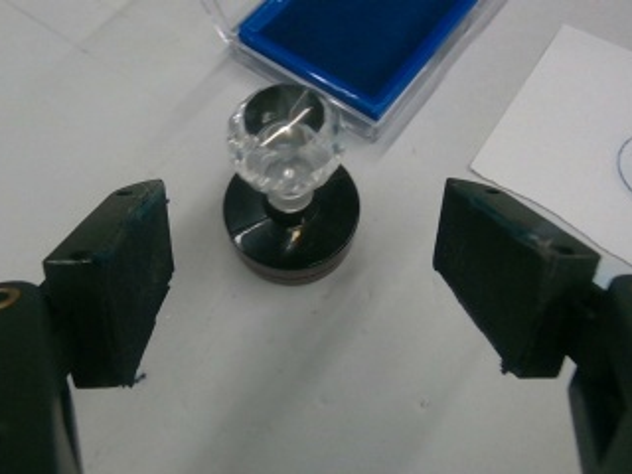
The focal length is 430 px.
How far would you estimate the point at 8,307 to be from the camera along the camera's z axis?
6.6cm

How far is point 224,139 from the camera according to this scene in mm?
199

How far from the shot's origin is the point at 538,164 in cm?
19.6

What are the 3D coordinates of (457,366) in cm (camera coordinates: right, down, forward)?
(5.3, 4.9, 16.6)

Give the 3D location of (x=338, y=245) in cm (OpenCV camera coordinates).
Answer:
(0.8, 0.3, 16.1)

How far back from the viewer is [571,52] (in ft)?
0.72

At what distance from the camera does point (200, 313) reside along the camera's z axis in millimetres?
170

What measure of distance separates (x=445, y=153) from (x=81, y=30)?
0.20 m

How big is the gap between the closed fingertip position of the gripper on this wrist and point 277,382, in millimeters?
81

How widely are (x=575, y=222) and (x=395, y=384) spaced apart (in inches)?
4.03

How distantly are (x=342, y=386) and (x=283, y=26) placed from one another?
16.5 cm

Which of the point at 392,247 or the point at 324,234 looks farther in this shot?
the point at 392,247

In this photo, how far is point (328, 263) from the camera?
0.17 metres

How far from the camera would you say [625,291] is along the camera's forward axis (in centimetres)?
7.6

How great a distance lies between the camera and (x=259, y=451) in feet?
0.50

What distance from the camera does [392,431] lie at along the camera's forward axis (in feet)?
0.52

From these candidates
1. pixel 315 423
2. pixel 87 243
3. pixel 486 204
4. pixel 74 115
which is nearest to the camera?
pixel 87 243

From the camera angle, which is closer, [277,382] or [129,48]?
[277,382]

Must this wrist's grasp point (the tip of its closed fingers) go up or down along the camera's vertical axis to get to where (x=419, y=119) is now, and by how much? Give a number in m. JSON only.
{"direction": "up", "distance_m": 0.050}

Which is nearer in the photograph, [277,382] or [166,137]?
[277,382]

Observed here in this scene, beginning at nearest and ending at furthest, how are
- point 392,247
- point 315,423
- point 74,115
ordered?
1. point 315,423
2. point 392,247
3. point 74,115

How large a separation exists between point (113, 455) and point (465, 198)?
0.15 metres

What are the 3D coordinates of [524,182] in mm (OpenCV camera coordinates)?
(90, -24, 193)

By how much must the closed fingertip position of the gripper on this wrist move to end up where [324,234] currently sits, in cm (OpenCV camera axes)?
(0.7, 0.3, 5.3)

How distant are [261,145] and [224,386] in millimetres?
94

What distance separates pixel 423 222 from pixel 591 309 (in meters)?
0.11

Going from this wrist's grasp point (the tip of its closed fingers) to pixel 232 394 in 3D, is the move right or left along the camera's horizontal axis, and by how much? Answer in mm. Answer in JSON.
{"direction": "left", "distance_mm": 28}
